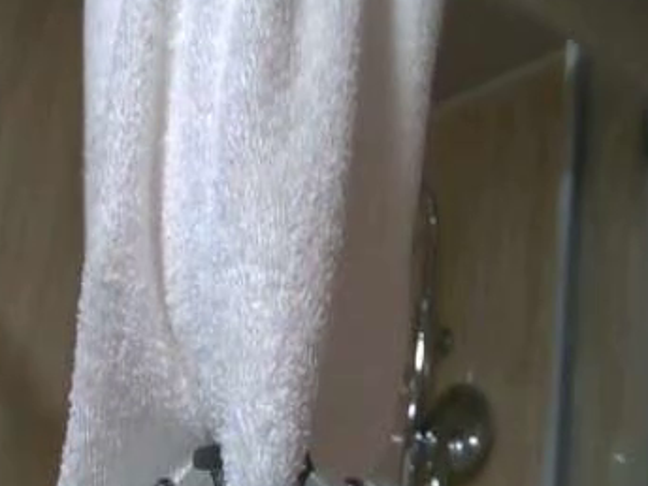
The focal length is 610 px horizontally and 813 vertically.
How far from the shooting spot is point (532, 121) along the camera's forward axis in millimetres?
1016

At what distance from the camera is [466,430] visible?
938mm

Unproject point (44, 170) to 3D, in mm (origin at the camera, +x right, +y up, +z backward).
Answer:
(-455, 90, -947)

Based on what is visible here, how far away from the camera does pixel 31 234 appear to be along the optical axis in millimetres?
927

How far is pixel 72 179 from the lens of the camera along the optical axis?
0.977 meters

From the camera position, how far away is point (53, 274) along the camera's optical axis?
94.9 cm

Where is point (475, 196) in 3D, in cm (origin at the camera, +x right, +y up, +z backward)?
(23.6, 5.4, -103.6)

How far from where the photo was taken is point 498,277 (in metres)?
0.989

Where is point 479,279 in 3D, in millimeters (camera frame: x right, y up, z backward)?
(234, -43, -1003)

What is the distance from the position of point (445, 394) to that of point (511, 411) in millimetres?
93

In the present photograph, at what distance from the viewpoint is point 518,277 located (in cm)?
97.2

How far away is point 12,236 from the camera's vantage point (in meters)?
0.907

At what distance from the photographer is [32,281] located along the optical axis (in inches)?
36.39
